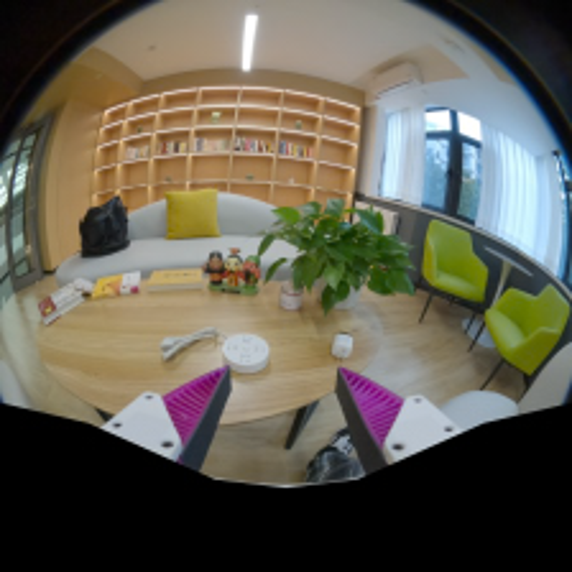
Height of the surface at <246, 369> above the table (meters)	0.016
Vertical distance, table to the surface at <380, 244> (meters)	0.249
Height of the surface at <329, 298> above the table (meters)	0.118
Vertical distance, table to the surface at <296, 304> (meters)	0.019
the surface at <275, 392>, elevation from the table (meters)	0.000
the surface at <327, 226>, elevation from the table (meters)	0.258
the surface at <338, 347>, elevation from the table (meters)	0.040
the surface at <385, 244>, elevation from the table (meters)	0.252
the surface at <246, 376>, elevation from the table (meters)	0.000
